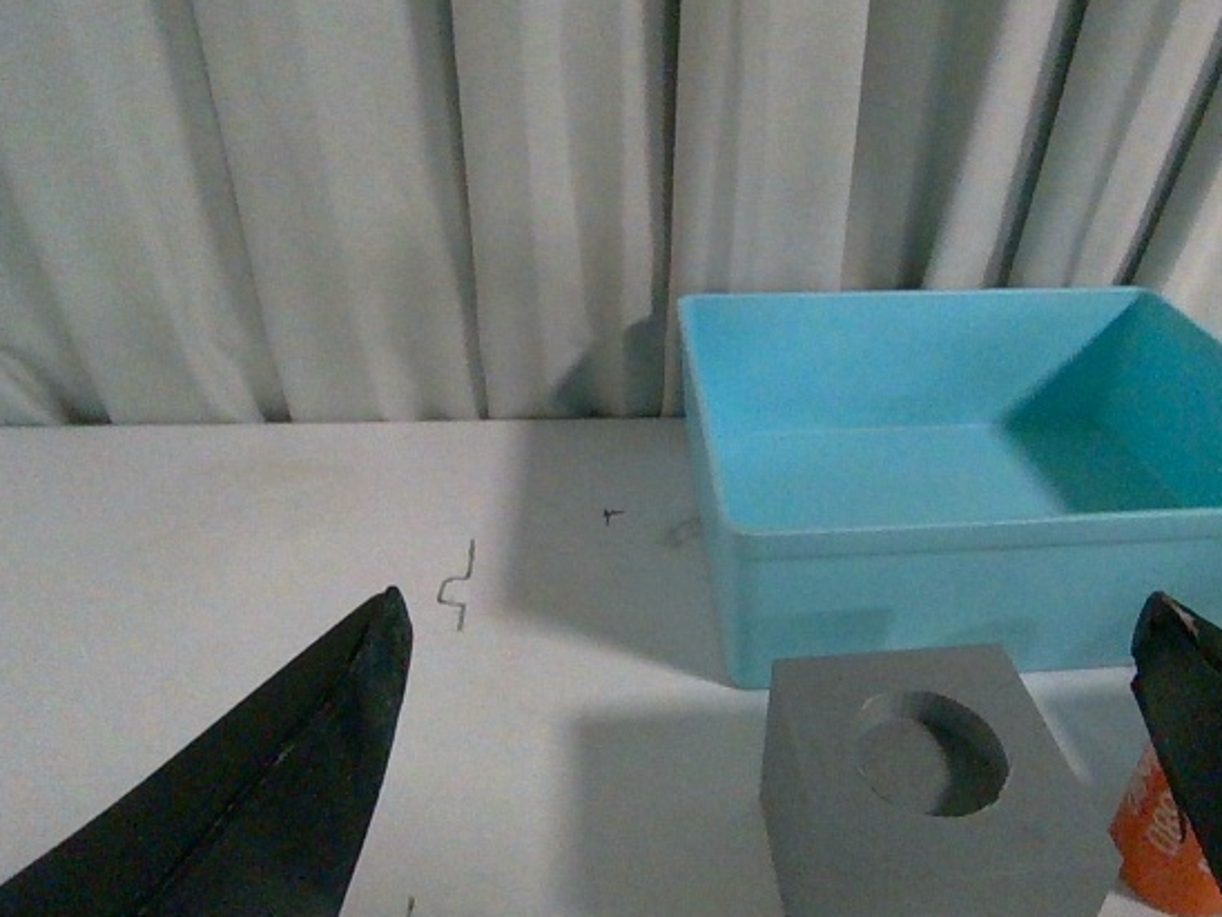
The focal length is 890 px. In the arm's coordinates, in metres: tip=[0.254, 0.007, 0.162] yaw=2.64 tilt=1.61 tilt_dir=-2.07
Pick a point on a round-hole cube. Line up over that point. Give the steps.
Round-hole cube: pixel (917, 804)
Spot straight below the gripper: below the image
Error right in the image ≈ 0.079 m
Error up in the image ≈ 0.118 m
Image right, in the arm's axes = (cos(yaw), sin(yaw)) = (cos(2.64), sin(2.64)) = (-0.877, 0.481)
Image up, in the arm's axes = (-sin(yaw), cos(yaw)) = (-0.481, -0.877)
Move = error right * image right + error up * image up = 0.079 * (-0.877, 0.481) + 0.118 * (-0.481, -0.877) = (-0.126, -0.065) m
Target = tip + move = (0.254, 0.007) + (-0.126, -0.065) = (0.128, -0.058) m
Distance to move = sqrt((-0.126)^2 + (-0.065)^2) = 0.142 m
Lined up already (within 0.02 m)? 0.142 >= 0.02, so no
